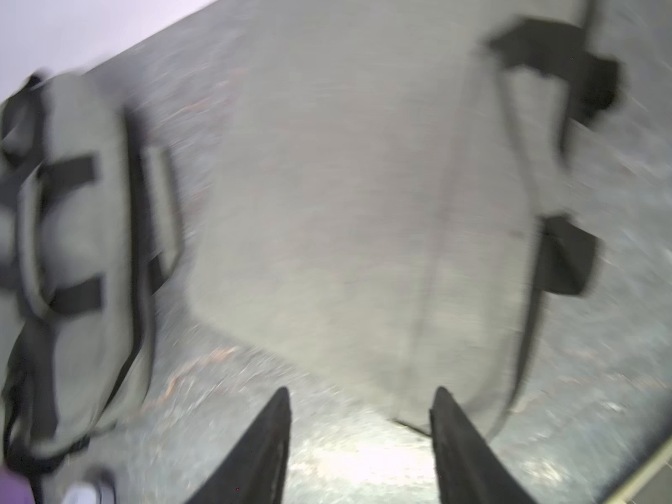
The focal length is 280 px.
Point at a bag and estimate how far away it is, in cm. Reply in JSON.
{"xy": [66, 233], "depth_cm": 32.2}
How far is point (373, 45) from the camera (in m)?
0.232
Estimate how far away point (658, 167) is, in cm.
20.6
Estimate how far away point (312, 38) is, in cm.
26.0
